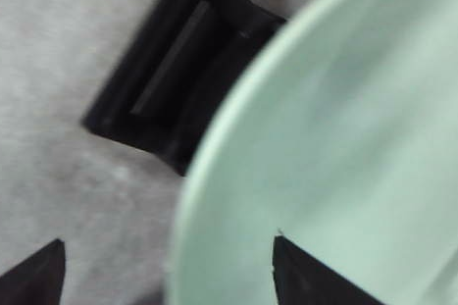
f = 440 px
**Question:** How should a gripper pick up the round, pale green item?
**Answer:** Grip it gently by the rim and keep it level while lifting.

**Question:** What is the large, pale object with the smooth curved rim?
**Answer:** A plate or shallow dish

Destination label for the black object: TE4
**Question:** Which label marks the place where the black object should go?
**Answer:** The black object should go to TE4.

**Question:** Please say distance from gripper finger tip until the green plate at (334,159).
**Answer:** Approx. 2.9 in

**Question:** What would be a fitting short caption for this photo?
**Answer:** Pale green dish beside a black object on a grey surface

